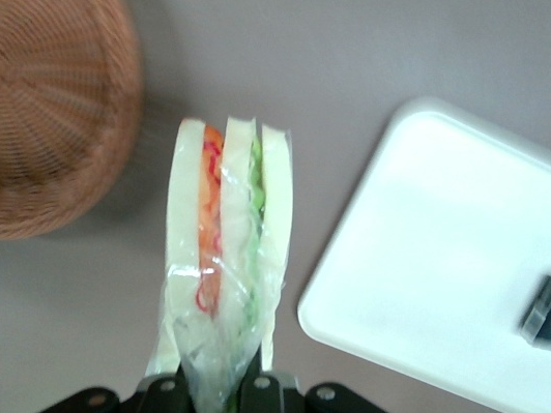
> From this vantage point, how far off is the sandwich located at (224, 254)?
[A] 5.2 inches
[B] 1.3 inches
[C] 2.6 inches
[A] 5.2 inches
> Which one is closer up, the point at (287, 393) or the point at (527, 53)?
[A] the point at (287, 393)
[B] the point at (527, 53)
[A] the point at (287, 393)
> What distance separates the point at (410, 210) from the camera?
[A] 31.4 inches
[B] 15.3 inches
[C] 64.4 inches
[B] 15.3 inches
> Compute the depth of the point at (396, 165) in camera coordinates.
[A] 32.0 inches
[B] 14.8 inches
[B] 14.8 inches
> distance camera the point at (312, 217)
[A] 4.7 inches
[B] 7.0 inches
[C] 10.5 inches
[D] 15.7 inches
[D] 15.7 inches
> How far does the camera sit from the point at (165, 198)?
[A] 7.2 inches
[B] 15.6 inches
[B] 15.6 inches
